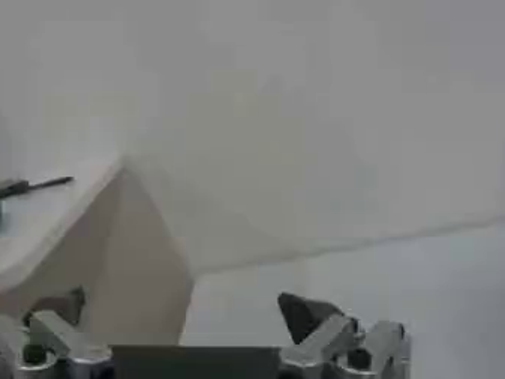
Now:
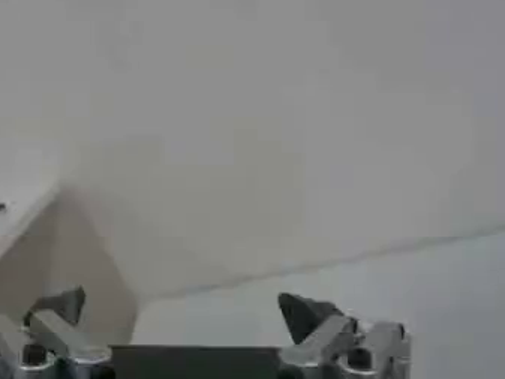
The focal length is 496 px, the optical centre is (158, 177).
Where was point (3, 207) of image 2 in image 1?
[70, 181]
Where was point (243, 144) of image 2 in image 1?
[299, 122]
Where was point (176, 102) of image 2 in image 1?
[233, 81]
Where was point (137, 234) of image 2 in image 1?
[193, 209]
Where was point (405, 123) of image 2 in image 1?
[466, 102]
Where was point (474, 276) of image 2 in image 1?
out of view
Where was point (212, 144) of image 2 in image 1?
[268, 122]
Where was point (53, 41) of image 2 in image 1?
[115, 22]
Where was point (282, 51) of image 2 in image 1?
[341, 30]
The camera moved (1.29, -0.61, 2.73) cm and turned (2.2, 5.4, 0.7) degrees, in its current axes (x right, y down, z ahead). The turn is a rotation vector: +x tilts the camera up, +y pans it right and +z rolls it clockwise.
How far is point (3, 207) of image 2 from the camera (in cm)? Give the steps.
In image 1: (70, 181)
Lens distortion: small
Without the rotation = (70, 181) rotated by (-2.2, -5.4, -0.7) degrees = (21, 202)
Parallax in x = 21 − 3 = 18 px
Pixels from centre = 21 − 158 = -137 px
Depth = (focal length × move right − pixels from centre × move ahead) ÷ parallax = (496 × 1.29 − (-137) × 2.73) ÷ 18 = (639.84 − (-374.01)) ÷ 18 = 1013.85 ÷ 18 = 56.3 cm
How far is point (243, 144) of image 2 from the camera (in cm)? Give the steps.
In image 1: (299, 122)
Lens distortion: small
Without the rotation = (299, 122) rotated by (-2.2, -5.4, -0.7) degrees = (249, 141)
Parallax in x = 249 − 243 = 6 px, too small to triangulate
Depth ≈ 62.8 cm
